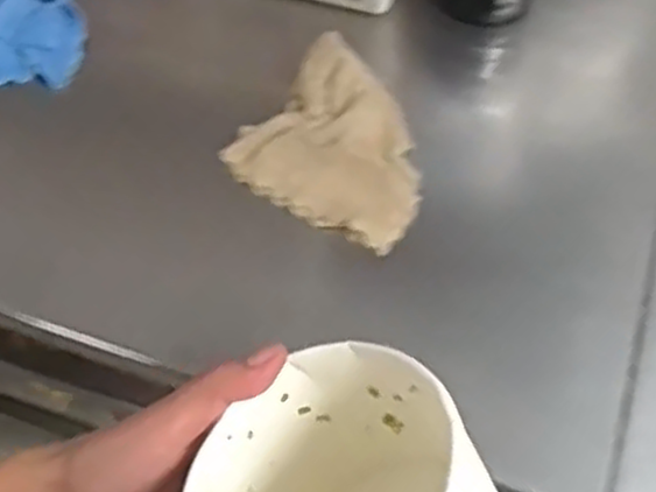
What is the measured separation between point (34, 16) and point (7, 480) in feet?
1.232

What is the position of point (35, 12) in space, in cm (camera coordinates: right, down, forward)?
(-20.7, -16.5, 61.0)

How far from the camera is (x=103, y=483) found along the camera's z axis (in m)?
0.338

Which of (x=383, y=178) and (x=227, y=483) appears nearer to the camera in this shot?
(x=227, y=483)

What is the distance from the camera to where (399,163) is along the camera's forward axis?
1.800ft

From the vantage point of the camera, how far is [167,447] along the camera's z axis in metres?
0.337

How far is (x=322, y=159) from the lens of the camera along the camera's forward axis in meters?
0.537

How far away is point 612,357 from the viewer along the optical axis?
0.517 meters

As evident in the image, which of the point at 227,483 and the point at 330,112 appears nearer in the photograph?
the point at 227,483

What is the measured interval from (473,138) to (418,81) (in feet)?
0.236

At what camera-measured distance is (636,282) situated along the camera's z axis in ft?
1.744

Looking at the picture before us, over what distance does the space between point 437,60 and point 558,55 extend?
0.304 ft

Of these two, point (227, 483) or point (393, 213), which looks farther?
point (393, 213)

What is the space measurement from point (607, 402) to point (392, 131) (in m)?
0.202

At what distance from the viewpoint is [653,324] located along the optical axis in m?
0.521

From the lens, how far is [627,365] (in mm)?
510

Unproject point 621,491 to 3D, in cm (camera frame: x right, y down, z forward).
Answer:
(15.3, 12.7, 47.3)

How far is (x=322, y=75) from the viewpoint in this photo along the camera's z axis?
56.4 cm

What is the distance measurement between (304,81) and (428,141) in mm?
174

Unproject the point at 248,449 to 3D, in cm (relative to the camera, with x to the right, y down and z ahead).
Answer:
(-3.1, 7.9, 34.6)
